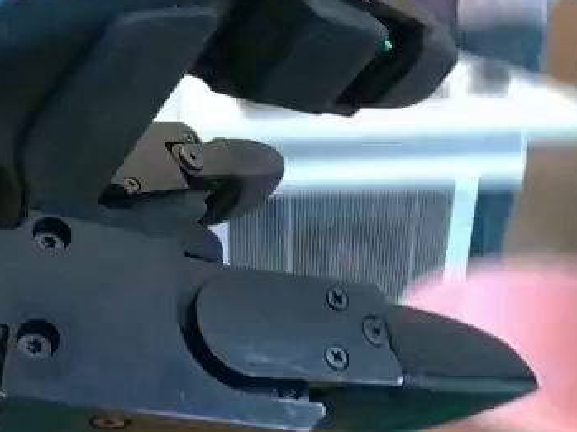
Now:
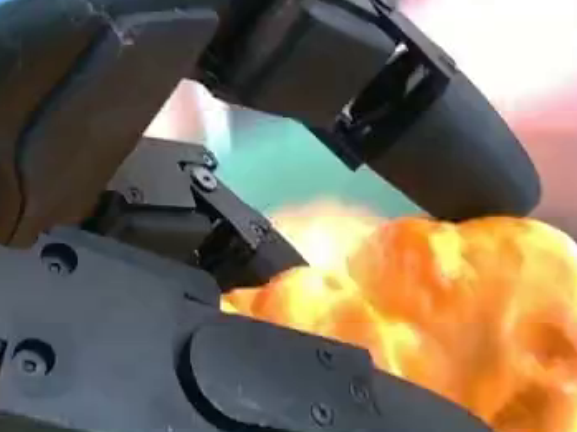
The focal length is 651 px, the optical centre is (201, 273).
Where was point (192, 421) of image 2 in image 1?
moved
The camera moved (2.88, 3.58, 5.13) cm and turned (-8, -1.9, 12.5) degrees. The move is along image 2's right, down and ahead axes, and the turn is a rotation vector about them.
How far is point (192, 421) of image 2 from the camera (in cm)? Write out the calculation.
Match in image 1: it moved, so can't triangulate
Estimated depth ≈ 7.2 cm
